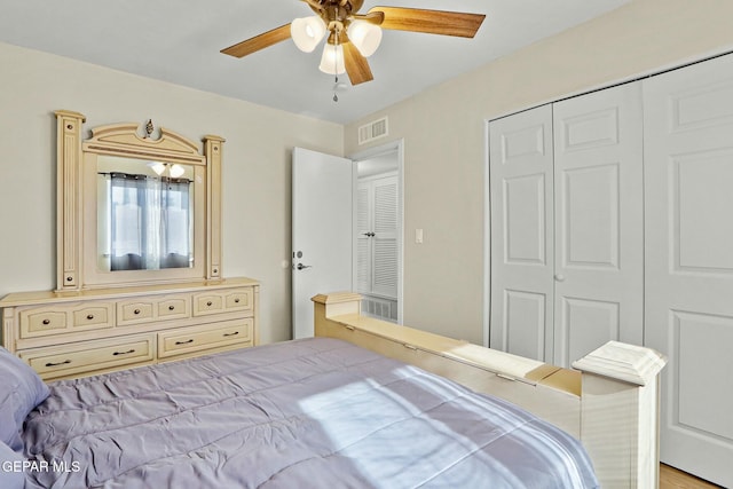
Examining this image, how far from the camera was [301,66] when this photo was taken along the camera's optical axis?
2.70 metres

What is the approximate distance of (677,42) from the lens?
1.84 metres

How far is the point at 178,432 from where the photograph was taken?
1.03m

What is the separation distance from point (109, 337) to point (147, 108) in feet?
5.86

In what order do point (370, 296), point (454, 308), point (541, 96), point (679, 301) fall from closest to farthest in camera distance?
1. point (679, 301)
2. point (541, 96)
3. point (454, 308)
4. point (370, 296)

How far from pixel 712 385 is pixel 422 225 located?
2.04 m

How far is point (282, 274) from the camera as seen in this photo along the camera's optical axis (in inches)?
142

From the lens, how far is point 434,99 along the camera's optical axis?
119 inches

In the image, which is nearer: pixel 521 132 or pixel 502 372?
pixel 502 372

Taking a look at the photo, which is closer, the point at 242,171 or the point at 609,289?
the point at 609,289

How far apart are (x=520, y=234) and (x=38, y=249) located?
332 cm

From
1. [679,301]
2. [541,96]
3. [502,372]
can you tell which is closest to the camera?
[502,372]

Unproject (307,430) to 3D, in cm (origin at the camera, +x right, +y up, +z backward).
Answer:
(-17, -53, -104)

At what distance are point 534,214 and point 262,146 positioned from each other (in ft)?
8.22

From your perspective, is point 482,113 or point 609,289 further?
point 482,113

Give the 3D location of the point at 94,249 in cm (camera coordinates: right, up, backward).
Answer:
(-200, -3, -266)

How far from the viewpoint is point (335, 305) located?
2.31 m

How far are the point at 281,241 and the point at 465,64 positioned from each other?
224cm

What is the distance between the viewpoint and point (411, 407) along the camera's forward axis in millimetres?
1173

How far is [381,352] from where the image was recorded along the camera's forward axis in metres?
1.98

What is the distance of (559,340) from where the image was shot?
2.29 meters

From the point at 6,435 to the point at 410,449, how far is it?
3.30 feet

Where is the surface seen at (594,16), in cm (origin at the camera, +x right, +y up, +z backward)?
(131, 131, -208)
